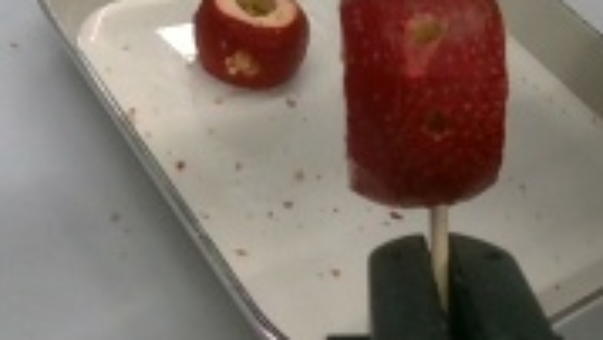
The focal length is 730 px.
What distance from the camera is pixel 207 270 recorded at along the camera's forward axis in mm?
156

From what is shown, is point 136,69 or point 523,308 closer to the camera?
point 523,308

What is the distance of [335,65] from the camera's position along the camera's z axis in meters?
0.212

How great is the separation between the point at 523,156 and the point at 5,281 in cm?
13.5

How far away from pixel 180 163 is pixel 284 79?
0.132 feet

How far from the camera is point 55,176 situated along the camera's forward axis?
166mm

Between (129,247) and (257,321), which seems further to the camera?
(129,247)

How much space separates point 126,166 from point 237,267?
39 mm

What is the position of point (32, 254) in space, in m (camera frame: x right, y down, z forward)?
(-0.054, 0.017, 0.150)

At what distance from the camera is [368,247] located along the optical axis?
16.6 centimetres

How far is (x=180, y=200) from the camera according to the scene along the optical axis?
14.3 cm

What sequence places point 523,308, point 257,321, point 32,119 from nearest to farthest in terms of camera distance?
1. point 523,308
2. point 257,321
3. point 32,119

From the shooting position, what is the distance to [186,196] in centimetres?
16.6

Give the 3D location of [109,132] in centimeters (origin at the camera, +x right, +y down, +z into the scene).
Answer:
(-4.5, -0.8, 17.9)

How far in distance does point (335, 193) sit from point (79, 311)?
64mm

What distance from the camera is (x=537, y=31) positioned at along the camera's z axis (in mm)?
238

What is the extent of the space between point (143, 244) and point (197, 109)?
0.142ft

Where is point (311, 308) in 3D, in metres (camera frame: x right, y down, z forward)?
(0.002, 0.029, 0.151)

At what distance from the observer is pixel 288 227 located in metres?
0.165

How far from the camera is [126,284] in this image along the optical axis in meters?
0.150

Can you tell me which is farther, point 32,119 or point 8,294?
point 32,119

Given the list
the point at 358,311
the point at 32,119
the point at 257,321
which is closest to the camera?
the point at 257,321

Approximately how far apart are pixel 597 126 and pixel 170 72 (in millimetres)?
127
